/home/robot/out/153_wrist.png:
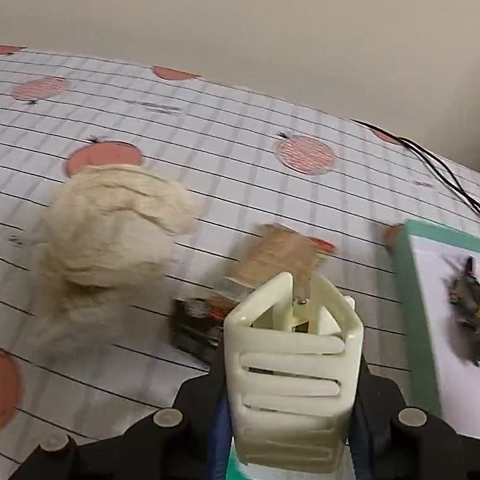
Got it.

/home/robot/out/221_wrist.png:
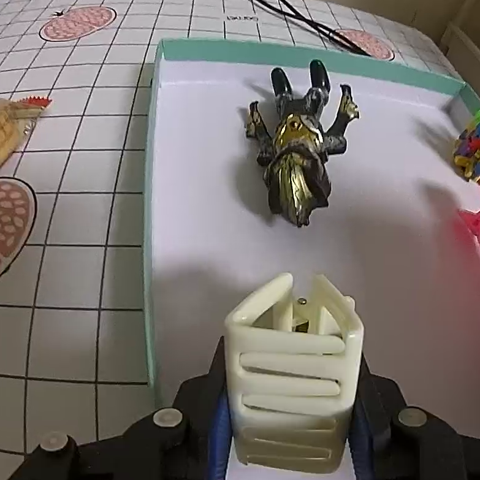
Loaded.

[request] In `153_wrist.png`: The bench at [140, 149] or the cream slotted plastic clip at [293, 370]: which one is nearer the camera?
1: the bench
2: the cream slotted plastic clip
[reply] 2
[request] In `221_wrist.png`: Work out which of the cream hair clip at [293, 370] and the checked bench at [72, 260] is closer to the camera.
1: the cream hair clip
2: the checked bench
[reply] 1
